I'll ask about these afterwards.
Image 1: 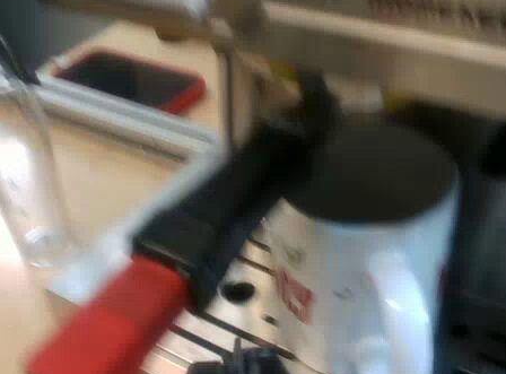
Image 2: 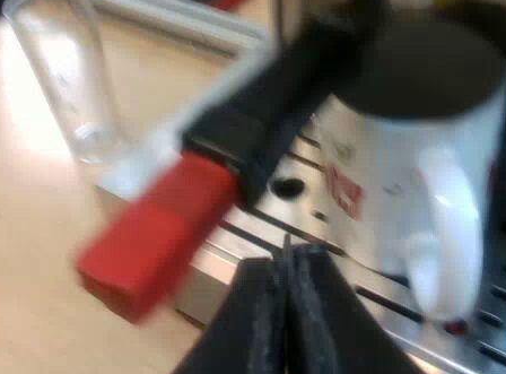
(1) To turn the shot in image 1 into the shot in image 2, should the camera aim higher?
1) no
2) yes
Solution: 1
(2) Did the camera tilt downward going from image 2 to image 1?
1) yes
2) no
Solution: 2
